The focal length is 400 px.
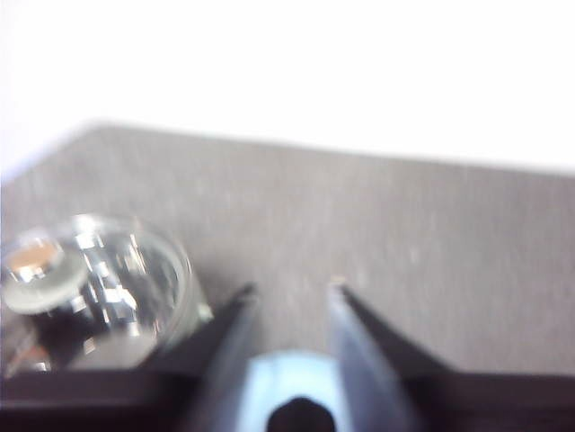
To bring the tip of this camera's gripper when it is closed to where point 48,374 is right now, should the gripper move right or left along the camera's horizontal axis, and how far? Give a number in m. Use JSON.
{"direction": "left", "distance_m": 0.034}

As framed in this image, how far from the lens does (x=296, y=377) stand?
438mm

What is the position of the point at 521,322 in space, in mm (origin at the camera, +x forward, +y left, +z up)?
(477, -265, -126)

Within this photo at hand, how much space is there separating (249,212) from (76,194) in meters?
0.348

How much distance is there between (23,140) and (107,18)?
561mm

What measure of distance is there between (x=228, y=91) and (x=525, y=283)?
0.653 m

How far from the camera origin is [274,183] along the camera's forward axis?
2.455 ft

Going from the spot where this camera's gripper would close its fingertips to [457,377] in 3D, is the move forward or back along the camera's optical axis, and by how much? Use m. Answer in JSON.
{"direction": "back", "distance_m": 0.076}

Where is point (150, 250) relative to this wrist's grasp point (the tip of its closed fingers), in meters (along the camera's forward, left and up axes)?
(0.325, 0.163, -0.015)

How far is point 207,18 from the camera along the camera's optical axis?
2.541ft

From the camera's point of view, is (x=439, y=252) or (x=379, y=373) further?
(x=439, y=252)

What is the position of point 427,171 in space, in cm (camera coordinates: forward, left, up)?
(73.4, -23.9, 7.8)

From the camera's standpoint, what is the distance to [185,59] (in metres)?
0.849

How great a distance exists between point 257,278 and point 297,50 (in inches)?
17.18

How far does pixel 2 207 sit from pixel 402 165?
0.753 metres

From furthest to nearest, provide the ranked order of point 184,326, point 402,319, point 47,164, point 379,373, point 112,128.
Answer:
point 112,128 → point 47,164 → point 402,319 → point 184,326 → point 379,373

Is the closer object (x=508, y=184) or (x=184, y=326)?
(x=184, y=326)

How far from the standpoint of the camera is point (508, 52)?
2.046ft

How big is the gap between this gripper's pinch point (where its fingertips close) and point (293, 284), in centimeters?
42.5

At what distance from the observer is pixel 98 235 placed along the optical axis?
457mm

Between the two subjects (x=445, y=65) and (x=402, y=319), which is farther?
(x=445, y=65)

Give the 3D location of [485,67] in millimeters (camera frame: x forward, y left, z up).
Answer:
(649, -304, 234)

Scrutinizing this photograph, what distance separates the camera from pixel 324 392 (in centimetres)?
42.7

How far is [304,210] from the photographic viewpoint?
2.228 feet

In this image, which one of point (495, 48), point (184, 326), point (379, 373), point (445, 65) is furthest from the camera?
point (445, 65)

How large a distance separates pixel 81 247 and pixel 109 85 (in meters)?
0.646

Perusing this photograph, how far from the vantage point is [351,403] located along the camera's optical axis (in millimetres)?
104
